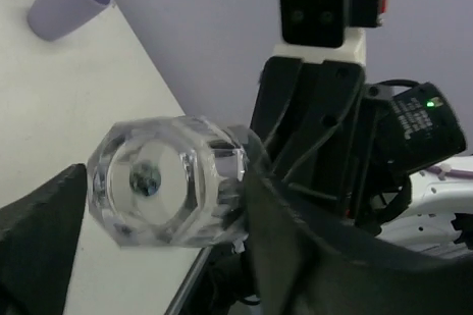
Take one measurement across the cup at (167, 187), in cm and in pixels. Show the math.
Physical span ≈ 5.1 cm
Edge pixels: (167, 117), (167, 246)
Span in the image = 246 - 117 = 129 px
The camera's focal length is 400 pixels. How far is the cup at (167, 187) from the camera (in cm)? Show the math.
Depth = focal length * physical span / span in the image = 400 * 5.1 / 129 = 15.8 cm
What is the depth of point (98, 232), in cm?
47.4
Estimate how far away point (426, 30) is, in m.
0.685
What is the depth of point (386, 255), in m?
0.068
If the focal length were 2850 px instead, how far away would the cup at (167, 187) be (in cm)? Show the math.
Depth = focal length * physical span / span in the image = 2850 * 5.1 / 129 = 112.7 cm
